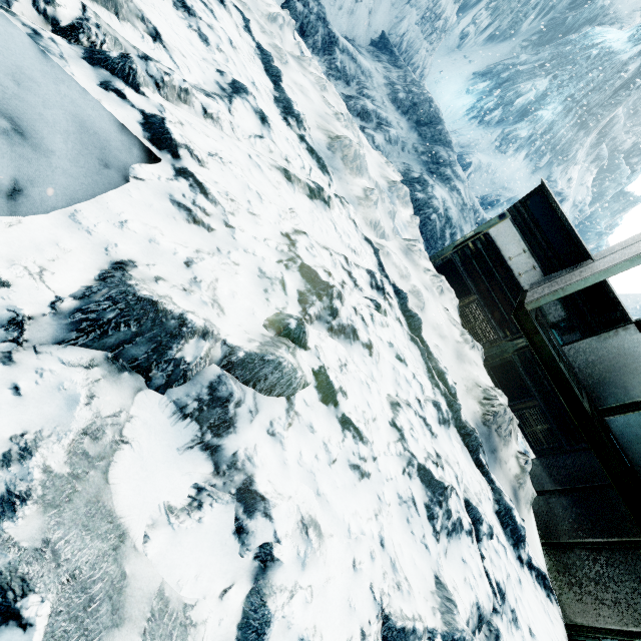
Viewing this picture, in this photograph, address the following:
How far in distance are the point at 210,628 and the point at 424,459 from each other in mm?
2498

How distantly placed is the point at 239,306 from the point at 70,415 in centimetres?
126

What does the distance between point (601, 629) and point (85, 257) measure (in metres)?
8.38

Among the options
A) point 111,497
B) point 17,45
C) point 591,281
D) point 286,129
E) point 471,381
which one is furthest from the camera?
point 471,381

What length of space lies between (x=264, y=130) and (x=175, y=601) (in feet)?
17.2

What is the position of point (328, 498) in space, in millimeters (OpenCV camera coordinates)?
(50, 1179, 2125)

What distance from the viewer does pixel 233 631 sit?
131cm

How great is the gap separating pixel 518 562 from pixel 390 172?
13100 mm

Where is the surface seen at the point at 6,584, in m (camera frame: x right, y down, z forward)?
(-0.79, 0.66, 0.81)

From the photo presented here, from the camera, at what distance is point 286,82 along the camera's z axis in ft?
26.1

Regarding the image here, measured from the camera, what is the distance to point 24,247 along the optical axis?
1387mm

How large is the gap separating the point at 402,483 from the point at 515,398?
8914 millimetres

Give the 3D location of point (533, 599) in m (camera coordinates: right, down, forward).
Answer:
(3.16, 4.14, 4.75)

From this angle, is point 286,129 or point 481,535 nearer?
point 481,535

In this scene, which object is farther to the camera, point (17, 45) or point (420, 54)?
point (420, 54)

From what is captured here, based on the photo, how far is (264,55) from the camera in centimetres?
745

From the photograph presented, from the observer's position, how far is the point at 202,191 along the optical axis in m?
2.51

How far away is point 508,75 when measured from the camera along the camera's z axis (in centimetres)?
2850

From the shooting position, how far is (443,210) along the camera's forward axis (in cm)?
1388

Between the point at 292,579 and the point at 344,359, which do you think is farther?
the point at 344,359

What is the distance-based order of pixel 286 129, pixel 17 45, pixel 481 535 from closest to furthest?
1. pixel 17 45
2. pixel 481 535
3. pixel 286 129

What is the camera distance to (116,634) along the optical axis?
1020 mm

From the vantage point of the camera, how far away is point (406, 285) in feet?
24.4
